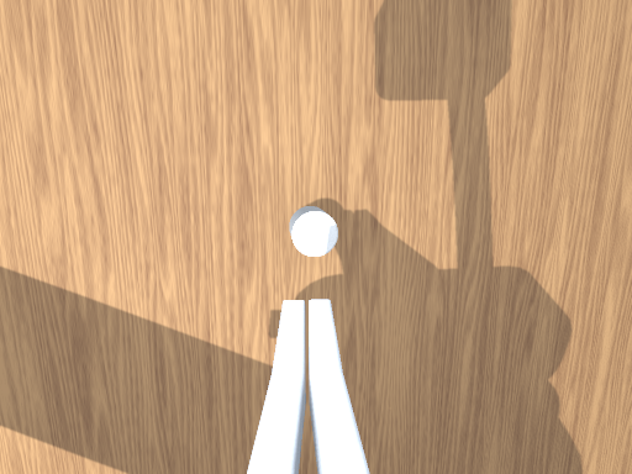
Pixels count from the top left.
Q1. At what distance from the camera does point (554, 215) appear? Use a full sentence.
A1. In camera coordinates, point (554, 215) has a depth of 9.7 inches.

Q2. i need the depth for the cylinder at pixel (312, 231)
Use a full sentence.
A2. The distance between the lens and the cylinder at pixel (312, 231) is 7.8 inches.

Q3. Check whether point (162, 143) lies at a greater depth than point (430, 315). Return a boolean.
A3. False

Q4. please estimate depth for point (230, 447)
Use a full sentence.
A4. Along the camera's viewing axis, point (230, 447) is 9.8 inches out.

Q5. If I'm looking through this camera, how far away is point (267, 300)? Use a full sentence.
A5. The distance between the lens and point (267, 300) is 9.1 inches.

Q6. How far back from the lens is point (63, 293)? Use a full sentence.
A6. The depth of point (63, 293) is 8.5 inches.

